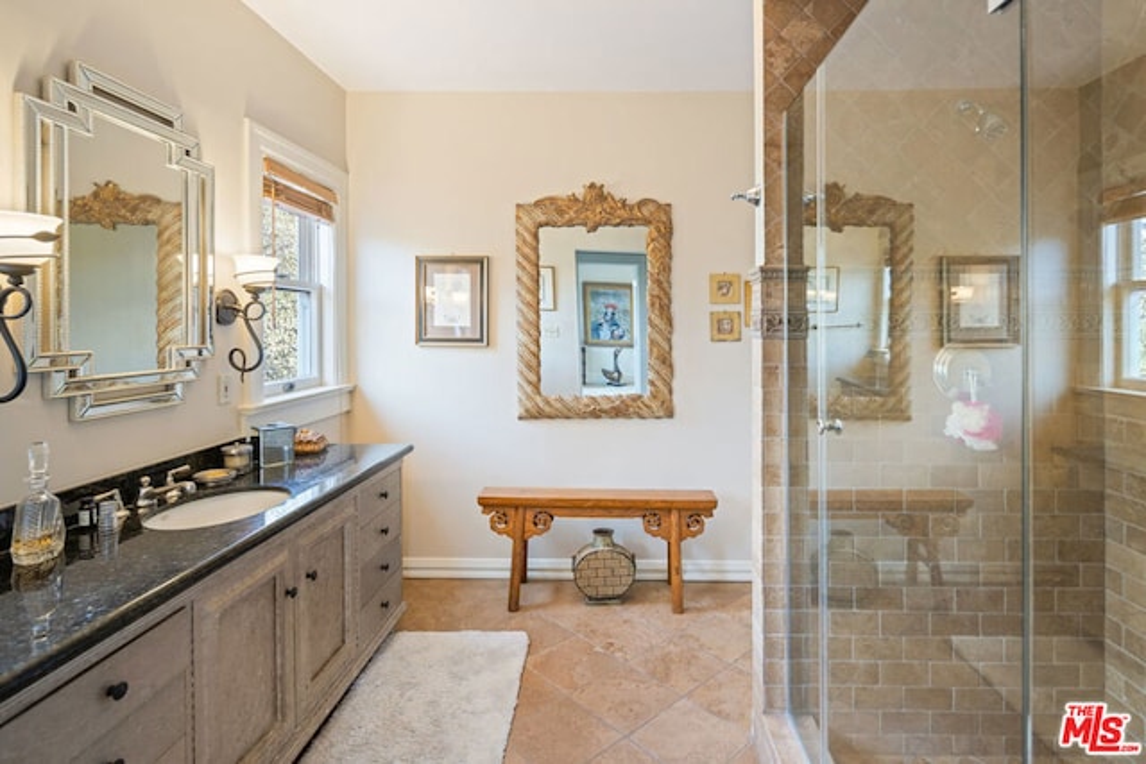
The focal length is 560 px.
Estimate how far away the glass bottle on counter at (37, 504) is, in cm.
124.0
